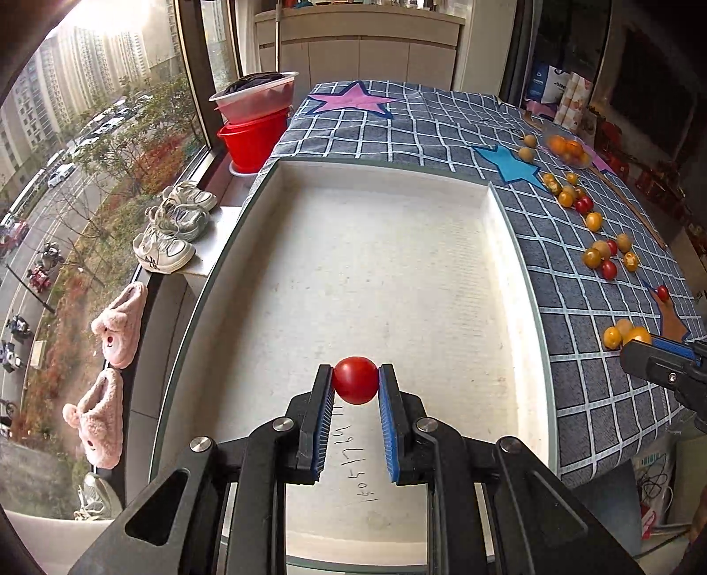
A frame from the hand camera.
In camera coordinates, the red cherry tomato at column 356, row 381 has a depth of 0.113 m.
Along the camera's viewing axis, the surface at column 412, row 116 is 0.384 m out.
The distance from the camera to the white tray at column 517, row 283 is 0.176 m.
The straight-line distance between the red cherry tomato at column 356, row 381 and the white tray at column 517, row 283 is 0.143 m.
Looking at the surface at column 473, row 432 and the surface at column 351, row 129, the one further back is the surface at column 351, row 129.
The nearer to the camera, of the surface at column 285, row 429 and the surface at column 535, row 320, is the surface at column 285, row 429.
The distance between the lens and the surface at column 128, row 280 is 0.644 m.
